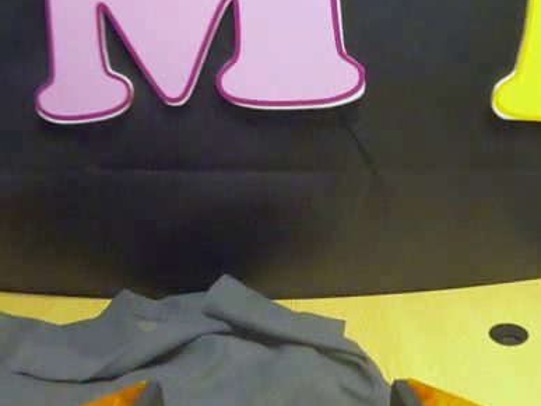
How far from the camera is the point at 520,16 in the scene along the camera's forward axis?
1.338ft

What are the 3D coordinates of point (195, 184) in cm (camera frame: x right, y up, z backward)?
(-8.9, 2.5, -52.4)

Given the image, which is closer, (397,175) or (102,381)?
(102,381)

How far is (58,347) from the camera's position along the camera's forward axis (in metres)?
0.502

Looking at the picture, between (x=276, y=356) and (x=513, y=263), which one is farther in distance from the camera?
(x=513, y=263)

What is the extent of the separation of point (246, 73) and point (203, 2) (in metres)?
0.095

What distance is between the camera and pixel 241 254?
1.948ft

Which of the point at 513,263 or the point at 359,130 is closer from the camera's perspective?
the point at 359,130

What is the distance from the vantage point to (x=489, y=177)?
20.63 inches

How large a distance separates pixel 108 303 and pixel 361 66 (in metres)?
0.526

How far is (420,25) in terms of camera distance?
0.418m

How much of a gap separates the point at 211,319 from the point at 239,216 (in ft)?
0.525

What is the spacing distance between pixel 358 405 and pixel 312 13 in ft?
1.472

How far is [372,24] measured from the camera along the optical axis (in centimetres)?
41.8

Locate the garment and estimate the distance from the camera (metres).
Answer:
(185, 377), 0.457 metres

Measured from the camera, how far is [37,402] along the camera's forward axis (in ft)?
1.233

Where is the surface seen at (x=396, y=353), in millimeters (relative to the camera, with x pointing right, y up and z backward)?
(156, -212, -514)

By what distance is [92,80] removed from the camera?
437 mm
